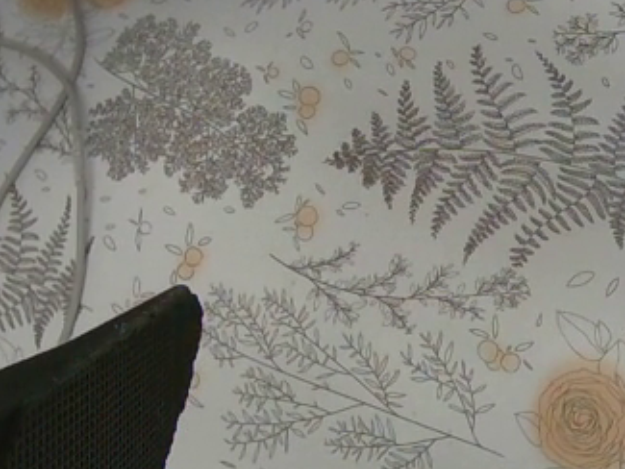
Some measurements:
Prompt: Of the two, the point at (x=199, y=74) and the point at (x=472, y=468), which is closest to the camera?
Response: the point at (x=472, y=468)

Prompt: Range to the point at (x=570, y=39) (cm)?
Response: ~32.9 centimetres

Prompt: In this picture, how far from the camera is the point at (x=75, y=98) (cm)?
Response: ~42.2 centimetres

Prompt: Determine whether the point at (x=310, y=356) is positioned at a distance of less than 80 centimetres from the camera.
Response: yes

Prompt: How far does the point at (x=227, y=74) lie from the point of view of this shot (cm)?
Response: ~39.2 centimetres

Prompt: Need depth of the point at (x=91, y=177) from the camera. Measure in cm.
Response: ~41.0 centimetres

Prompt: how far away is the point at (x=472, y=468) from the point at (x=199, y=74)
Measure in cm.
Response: ~23.5 centimetres

